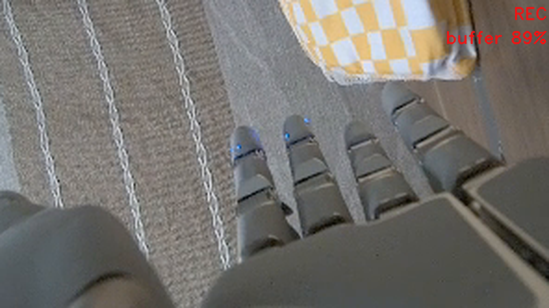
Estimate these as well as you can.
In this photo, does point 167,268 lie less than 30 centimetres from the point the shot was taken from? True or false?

False.

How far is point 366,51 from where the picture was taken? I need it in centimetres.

30.4 centimetres.

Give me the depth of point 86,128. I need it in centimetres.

57.2 centimetres.

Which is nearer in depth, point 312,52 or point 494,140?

Point 494,140.

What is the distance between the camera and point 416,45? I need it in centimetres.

25.2 centimetres.

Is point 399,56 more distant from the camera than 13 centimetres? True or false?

True.

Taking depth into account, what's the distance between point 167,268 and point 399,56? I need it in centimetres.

41.3 centimetres.

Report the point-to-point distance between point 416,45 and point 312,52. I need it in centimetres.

12.8 centimetres.

